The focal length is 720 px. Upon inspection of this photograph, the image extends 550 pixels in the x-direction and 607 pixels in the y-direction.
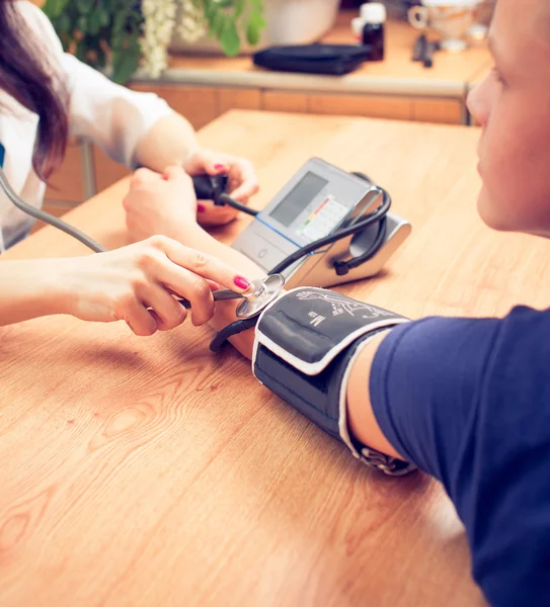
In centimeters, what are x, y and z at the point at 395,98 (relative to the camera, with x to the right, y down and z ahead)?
(29, -49, 170)

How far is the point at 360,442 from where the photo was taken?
0.62 metres

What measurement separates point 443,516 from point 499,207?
265 mm

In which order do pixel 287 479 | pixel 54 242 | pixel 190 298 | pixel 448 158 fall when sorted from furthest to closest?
pixel 448 158, pixel 54 242, pixel 190 298, pixel 287 479

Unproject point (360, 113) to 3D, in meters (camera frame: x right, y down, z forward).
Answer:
(0.21, -0.46, 1.75)

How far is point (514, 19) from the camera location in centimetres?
56

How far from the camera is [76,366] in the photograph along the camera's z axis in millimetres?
789

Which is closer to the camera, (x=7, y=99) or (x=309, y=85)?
(x=7, y=99)

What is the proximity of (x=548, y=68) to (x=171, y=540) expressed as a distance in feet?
1.54

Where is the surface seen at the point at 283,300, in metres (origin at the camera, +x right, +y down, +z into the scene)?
(0.01, 0.00, 0.73)

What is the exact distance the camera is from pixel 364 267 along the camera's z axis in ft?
3.00

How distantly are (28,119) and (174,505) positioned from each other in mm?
805

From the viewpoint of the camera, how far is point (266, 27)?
1954mm

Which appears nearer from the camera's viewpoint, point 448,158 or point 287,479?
point 287,479

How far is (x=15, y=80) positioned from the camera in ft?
3.73

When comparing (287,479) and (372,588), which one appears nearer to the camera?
(372,588)

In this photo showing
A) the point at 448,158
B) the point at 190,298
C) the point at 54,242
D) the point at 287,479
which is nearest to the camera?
the point at 287,479

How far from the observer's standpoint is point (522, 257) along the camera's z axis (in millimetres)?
953

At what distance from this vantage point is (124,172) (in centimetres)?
202

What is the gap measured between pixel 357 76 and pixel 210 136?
48cm

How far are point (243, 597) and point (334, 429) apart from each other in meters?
0.17

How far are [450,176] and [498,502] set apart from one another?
0.83m

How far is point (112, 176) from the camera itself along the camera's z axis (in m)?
2.07
